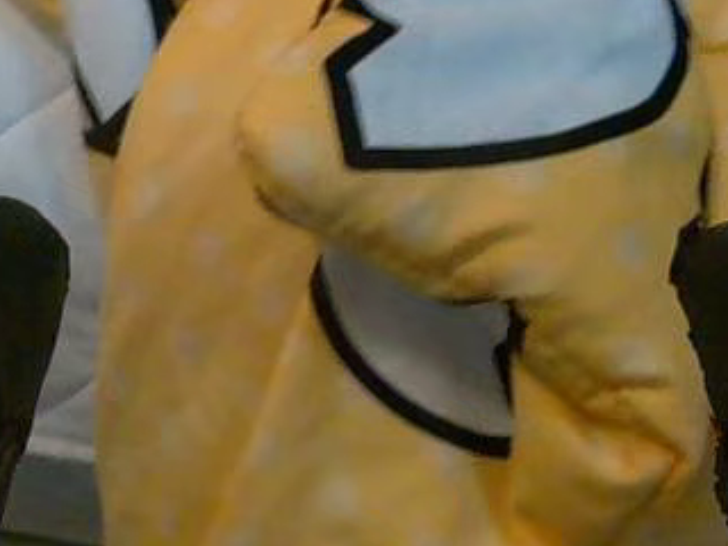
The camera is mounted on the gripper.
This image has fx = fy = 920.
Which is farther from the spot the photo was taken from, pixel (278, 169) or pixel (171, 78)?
Pixel (171, 78).
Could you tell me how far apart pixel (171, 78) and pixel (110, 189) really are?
Approx. 1.7 in.
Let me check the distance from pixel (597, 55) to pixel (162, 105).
Approx. 4.7 in.
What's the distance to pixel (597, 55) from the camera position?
Approx. 8.5 in.
